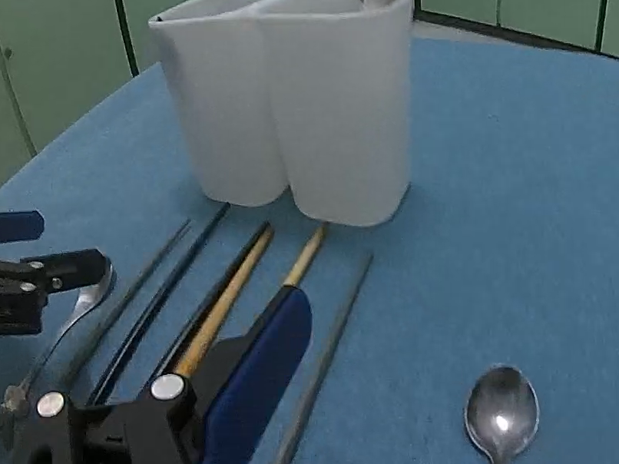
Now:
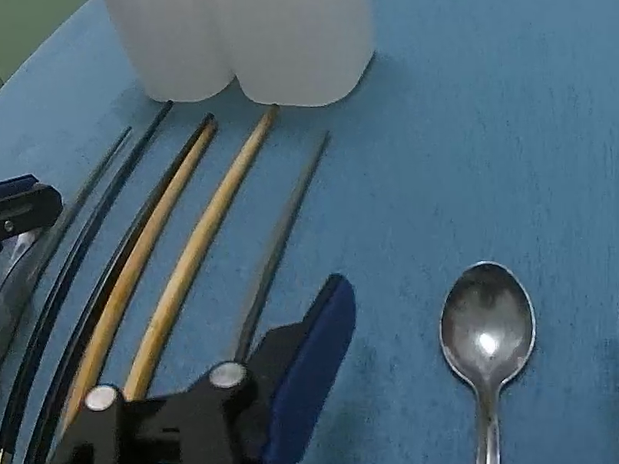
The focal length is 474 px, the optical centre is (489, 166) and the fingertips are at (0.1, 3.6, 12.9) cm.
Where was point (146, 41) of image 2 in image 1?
[212, 148]
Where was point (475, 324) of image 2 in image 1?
[492, 408]
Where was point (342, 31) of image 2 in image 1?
[390, 167]
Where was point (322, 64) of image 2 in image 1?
[369, 192]
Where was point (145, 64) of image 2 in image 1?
[208, 169]
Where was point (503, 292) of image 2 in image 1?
[515, 385]
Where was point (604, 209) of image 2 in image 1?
[602, 325]
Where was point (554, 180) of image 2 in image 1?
[561, 301]
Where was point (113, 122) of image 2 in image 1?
[170, 211]
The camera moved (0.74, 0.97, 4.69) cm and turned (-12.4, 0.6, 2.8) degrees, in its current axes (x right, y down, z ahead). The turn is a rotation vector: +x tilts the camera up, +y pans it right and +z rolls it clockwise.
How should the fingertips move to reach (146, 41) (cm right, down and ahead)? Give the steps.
Match in image 1: (212, 148)
Lens distortion: too large to triangulate
Depth by eye: about 19.0 cm
Right of the camera: about -17.7 cm
Down from the camera: about -6.4 cm
From the fingertips = (right, down, depth) - fingertips = (-17.7, -6.4, 19.0) - (0.1, 3.6, 12.9) = (-17.8, -10.0, 6.1) cm
Would the fingertips close on that exact spot? no
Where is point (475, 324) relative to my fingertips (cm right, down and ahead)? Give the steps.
Match in image 1: (492, 408)
Lens distortion: too large to triangulate
Depth by eye: about 13.3 cm
Right of the camera: about -0.4 cm
Down from the camera: about 4.6 cm
From the fingertips = (right, down, depth) - fingertips = (-0.4, 4.6, 13.3) - (0.1, 3.6, 12.9) = (-0.5, 1.0, 0.4) cm
Would the fingertips close on that exact spot? maybe
